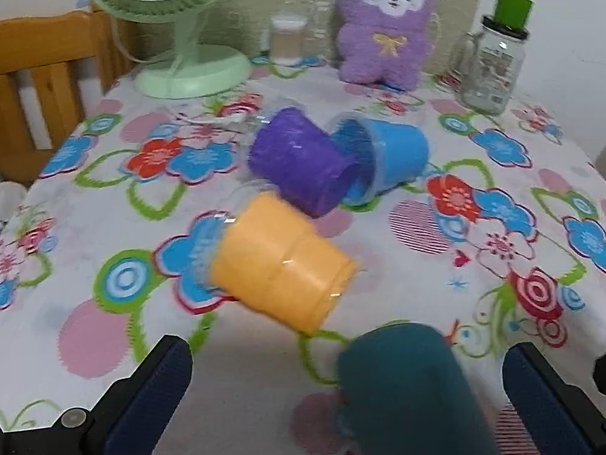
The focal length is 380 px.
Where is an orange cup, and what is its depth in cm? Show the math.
Pixel: (281, 270)
Endpoints: (227, 228), (337, 302)
Size in the image = sqrt((337 - 227)^2 + (302 - 228)^2) = 133 px
True size: about 7.1 cm
Depth = focal length * true size / size in the image = 380 * 7.1 / 133 = 20.3 cm
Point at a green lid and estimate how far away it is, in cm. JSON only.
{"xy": [513, 11], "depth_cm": 40.8}
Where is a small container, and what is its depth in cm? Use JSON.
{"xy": [285, 35], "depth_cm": 49.9}
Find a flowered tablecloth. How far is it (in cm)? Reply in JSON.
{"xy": [494, 232], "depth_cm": 32.4}
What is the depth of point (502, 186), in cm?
38.0
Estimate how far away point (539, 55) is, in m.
0.584
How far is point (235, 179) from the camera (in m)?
0.326
